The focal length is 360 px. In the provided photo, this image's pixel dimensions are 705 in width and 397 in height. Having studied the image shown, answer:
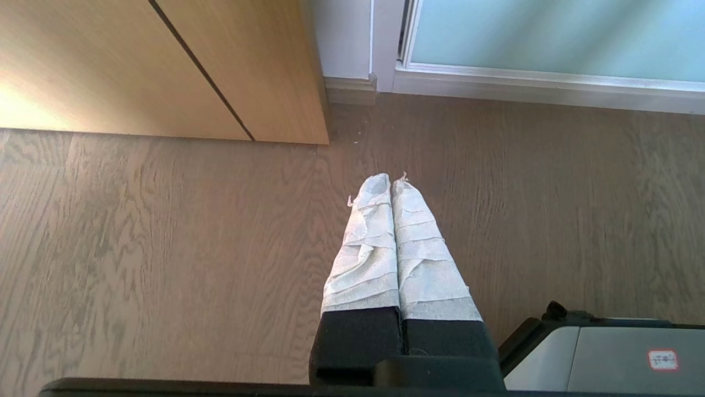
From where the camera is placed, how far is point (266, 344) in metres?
0.67

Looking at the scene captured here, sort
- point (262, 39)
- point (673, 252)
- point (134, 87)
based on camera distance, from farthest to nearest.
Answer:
point (673, 252) > point (134, 87) > point (262, 39)

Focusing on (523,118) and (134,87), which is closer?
(134,87)

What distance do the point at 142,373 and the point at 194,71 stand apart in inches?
20.88

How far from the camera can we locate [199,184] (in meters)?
0.73

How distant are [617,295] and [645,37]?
1.502ft

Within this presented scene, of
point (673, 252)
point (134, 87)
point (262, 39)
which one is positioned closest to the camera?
point (262, 39)

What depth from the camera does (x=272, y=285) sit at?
0.69 meters

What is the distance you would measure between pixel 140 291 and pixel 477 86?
78.3 centimetres

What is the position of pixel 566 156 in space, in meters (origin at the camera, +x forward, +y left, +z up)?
(0.742, -0.444, 0.099)

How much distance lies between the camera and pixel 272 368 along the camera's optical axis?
25.88 inches

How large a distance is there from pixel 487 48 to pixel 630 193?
42.0 centimetres

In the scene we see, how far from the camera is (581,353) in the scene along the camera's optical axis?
1.366 feet

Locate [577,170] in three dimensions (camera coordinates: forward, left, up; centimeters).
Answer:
(73.5, -46.2, 6.9)

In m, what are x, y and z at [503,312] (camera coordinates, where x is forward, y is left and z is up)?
(0.674, -0.284, -0.204)

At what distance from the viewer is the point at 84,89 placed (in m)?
0.56

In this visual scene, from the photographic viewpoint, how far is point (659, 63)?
642 mm

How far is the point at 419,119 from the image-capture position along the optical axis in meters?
0.76

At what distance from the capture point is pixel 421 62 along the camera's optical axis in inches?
27.71

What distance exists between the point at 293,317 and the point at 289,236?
0.502ft

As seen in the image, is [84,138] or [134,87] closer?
[134,87]

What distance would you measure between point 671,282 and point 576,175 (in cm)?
26.4

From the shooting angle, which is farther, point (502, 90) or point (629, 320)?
point (502, 90)
